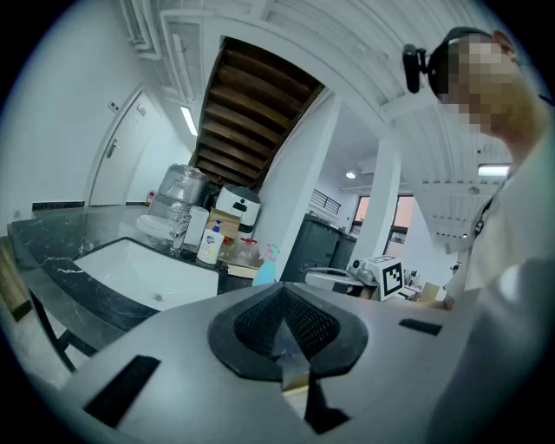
closer: pixel 243,158 or the spray bottle at 266,264:
the spray bottle at 266,264
real distance pixel 178,159 to pixel 221,125:
2.89 m
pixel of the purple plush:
not in this picture
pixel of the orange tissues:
not in the image
